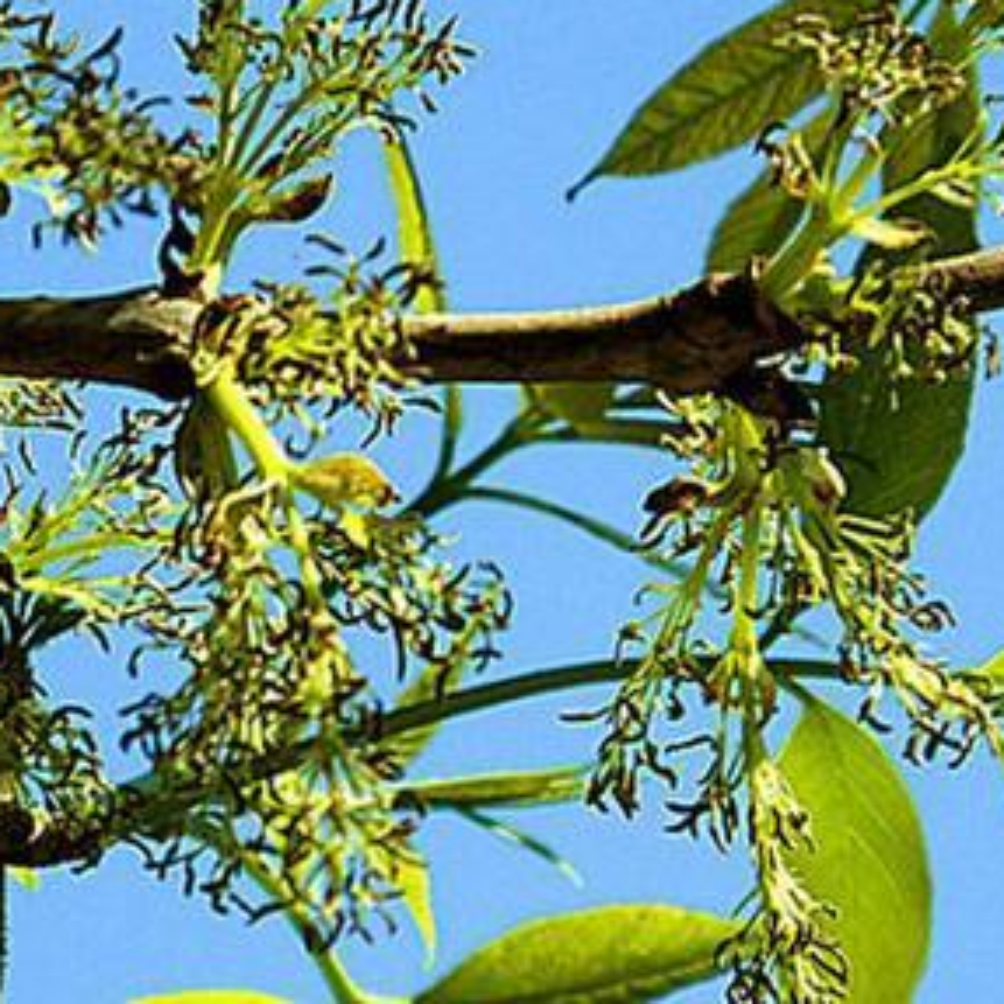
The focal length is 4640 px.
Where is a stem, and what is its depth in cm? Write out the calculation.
Position in the image: (575, 522)
Opposite edges: (470, 488), (680, 568)
Span in pixels = sqrt((680 - 470)^2 + (568 - 488)^2) = 225 px
Real span: about 2.6 cm
Depth = focal length * real span / span in pixels = 4640 * 2.6 / 225 = 53.6 cm
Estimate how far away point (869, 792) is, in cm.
48.6
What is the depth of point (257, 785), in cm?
39.5
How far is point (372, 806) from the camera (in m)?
0.397
